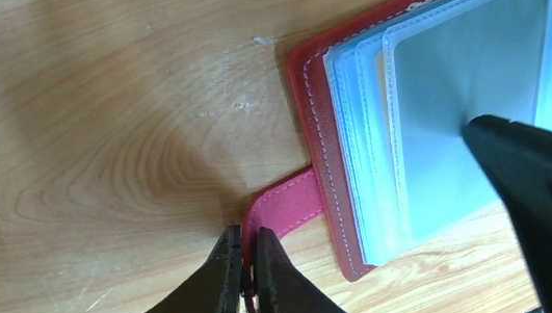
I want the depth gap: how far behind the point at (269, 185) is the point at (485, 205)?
About 38 mm.

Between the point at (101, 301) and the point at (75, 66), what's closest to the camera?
The point at (75, 66).

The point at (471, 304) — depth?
About 246 mm.

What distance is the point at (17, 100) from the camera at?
About 104 mm.

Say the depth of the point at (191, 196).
About 137 mm.

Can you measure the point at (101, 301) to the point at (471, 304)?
About 197 mm.

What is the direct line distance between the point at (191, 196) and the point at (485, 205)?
About 122 mm.

